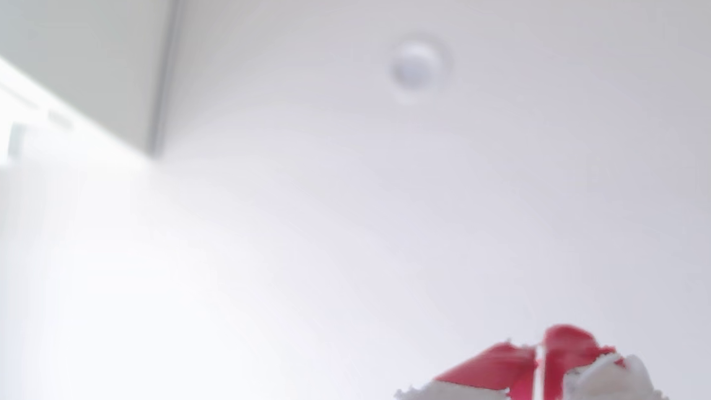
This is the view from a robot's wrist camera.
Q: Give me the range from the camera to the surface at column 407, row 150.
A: about 0.638 meters
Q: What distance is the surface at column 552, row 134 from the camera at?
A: about 0.615 meters
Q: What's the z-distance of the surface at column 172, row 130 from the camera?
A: about 0.687 meters
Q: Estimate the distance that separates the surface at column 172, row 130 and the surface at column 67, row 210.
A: about 0.145 meters
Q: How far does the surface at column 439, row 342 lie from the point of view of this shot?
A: about 0.620 meters
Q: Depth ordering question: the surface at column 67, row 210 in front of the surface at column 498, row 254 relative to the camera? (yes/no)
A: no
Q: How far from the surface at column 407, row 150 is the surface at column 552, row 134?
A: about 0.120 meters
